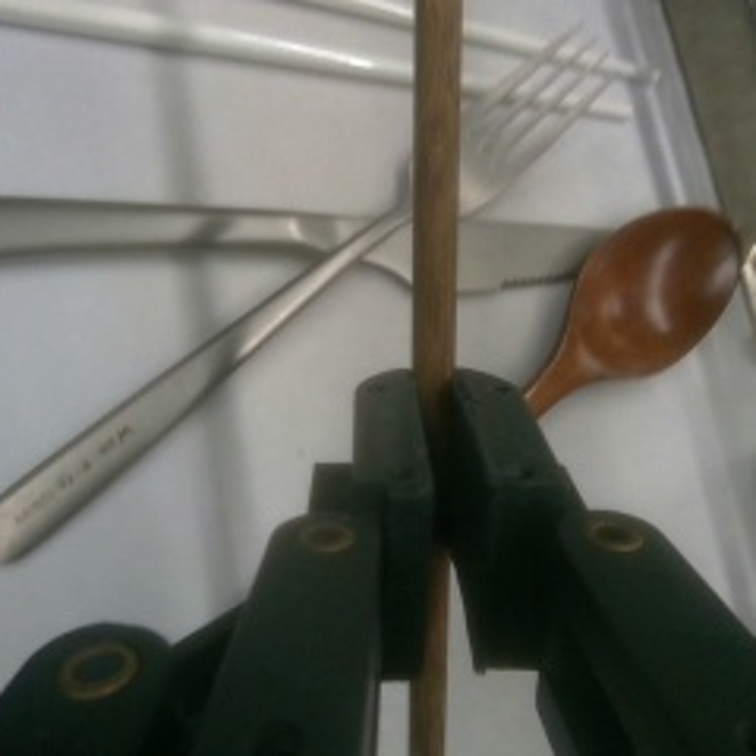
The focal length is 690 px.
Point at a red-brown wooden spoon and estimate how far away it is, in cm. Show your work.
Position in the image: (656, 281)
Edge pixels: (584, 272), (673, 361)
Size in the image = √((673 − 584)² + (361 − 272)²) = 126 px
Physical size ≈ 3.6 cm
Depth = focal length × physical size ÷ size in the image = 690 × 3.6 ÷ 126 = 19.7 cm
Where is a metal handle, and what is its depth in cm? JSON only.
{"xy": [64, 483], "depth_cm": 14.5}
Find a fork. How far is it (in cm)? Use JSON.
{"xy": [530, 105], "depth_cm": 20.9}
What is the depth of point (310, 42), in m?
0.187
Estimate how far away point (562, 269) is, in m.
0.200
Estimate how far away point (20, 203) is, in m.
0.151
